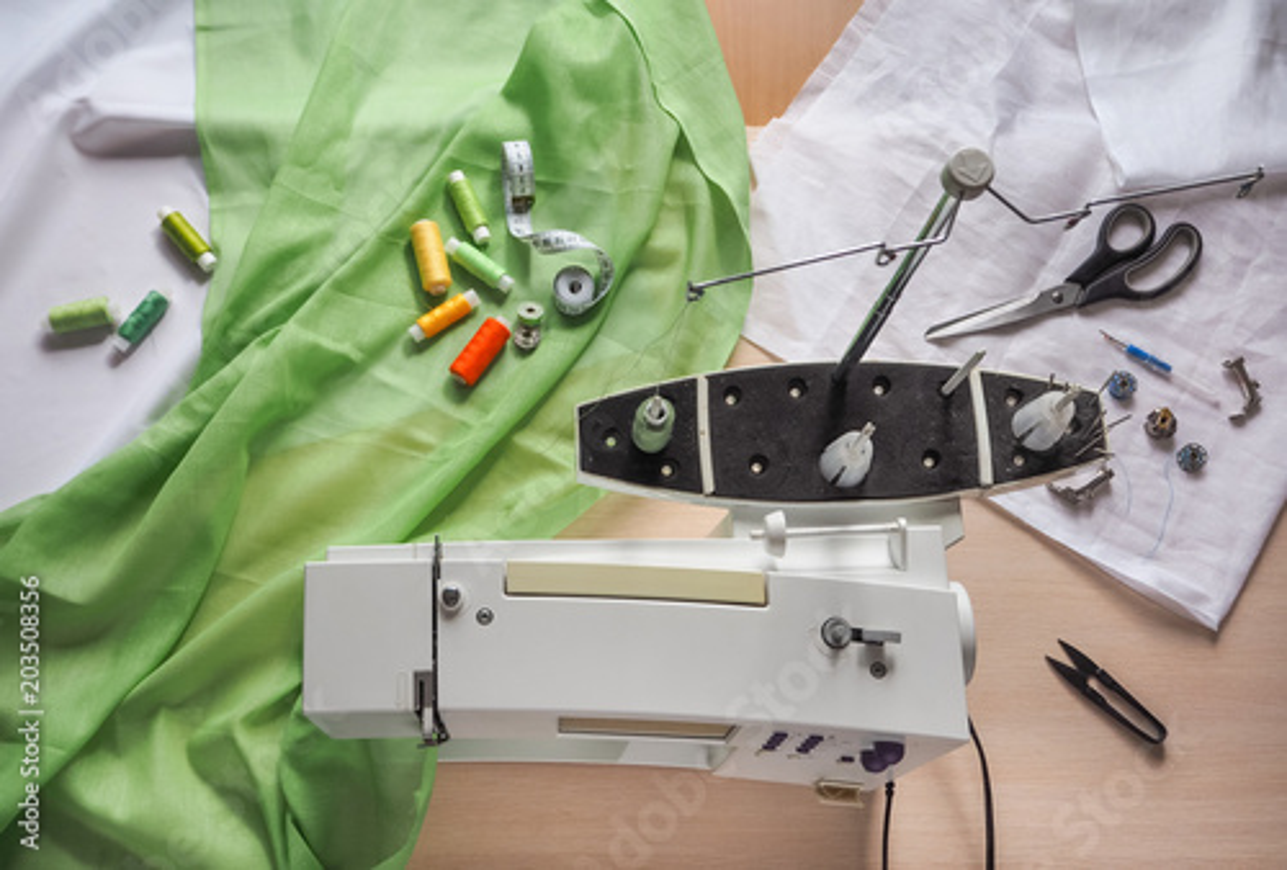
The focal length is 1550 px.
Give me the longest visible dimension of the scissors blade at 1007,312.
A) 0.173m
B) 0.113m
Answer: B
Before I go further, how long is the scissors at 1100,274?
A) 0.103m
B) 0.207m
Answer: B
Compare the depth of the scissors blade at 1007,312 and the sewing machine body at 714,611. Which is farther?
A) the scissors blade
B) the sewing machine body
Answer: A
